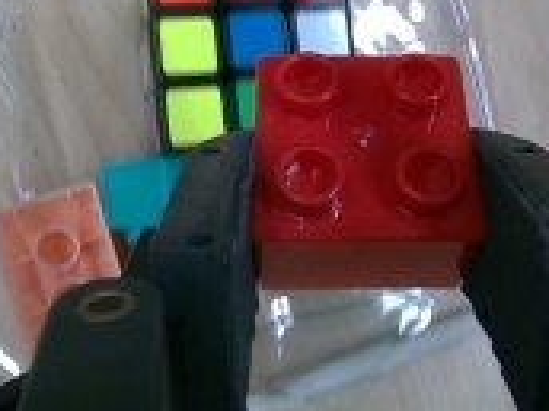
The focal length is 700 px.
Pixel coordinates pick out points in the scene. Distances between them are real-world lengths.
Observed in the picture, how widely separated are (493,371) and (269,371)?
0.085 meters

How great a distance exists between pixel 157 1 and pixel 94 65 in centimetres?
6.1

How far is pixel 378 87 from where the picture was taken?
10.4cm

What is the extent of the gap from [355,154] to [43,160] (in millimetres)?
158

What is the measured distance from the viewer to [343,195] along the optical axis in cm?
9.3

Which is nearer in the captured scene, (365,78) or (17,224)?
(365,78)

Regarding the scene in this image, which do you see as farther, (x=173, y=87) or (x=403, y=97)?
(x=173, y=87)

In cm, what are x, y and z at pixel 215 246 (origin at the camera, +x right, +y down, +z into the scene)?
(-0.6, 0.4, 7.1)

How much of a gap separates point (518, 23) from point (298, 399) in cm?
16.3

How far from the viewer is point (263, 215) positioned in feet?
0.302

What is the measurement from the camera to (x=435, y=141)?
97 mm

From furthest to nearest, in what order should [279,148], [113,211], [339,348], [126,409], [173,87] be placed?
[339,348]
[113,211]
[173,87]
[279,148]
[126,409]

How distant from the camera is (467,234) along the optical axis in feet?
0.295

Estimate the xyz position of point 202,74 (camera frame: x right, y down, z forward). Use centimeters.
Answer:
(-1.8, -3.4, 18.0)

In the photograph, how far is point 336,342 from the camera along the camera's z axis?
24.9 cm

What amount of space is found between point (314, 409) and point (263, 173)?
6.76 inches

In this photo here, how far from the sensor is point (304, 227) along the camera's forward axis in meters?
0.091

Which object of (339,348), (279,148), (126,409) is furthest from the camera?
(339,348)

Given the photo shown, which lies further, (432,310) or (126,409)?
(432,310)

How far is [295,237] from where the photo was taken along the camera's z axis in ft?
0.297

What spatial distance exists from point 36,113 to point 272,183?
15.7 centimetres

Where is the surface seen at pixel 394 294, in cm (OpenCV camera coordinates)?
(4.3, 3.2, 25.3)

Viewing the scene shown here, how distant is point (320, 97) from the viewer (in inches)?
3.85
